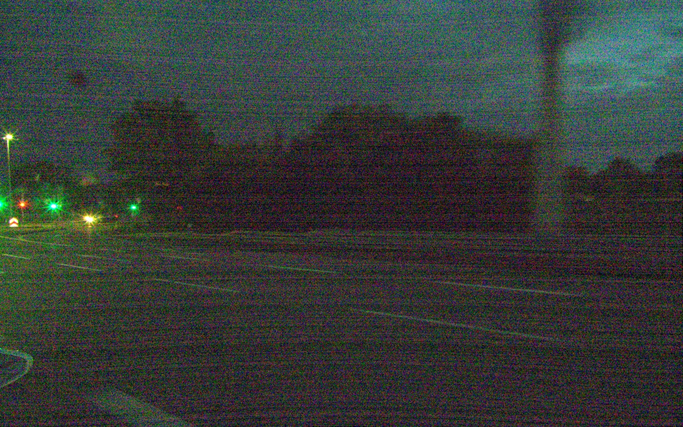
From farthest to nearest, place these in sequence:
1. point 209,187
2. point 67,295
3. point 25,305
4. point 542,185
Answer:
1. point 209,187
2. point 542,185
3. point 67,295
4. point 25,305

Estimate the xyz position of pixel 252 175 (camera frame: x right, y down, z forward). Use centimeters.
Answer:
(-649, -311, 2524)

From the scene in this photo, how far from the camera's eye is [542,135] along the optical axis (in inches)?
473

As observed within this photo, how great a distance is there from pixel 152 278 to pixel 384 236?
8580 millimetres

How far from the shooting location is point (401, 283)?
871 centimetres

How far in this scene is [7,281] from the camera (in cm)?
861

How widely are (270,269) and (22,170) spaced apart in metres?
80.3

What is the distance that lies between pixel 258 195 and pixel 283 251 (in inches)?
345

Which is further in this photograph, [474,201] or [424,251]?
[474,201]

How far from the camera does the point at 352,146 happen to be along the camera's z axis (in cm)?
1848

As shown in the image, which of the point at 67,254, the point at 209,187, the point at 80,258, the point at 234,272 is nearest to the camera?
the point at 234,272

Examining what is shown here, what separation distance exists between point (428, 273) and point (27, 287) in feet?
32.7

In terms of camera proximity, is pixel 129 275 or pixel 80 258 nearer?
pixel 129 275

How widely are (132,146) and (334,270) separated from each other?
3256 centimetres

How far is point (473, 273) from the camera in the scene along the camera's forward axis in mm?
10686

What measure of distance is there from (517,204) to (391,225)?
19.7 ft

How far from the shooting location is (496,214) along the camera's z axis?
15.0 meters

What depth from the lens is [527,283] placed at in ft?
29.2

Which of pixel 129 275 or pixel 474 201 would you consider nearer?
pixel 129 275

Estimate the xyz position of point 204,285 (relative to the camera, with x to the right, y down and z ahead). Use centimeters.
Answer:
(-322, 147, 815)

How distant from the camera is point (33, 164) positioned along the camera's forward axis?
6755 cm

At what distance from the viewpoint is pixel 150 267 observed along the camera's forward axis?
11187mm

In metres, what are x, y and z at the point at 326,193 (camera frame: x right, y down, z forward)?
(-0.89, -1.49, 20.40)
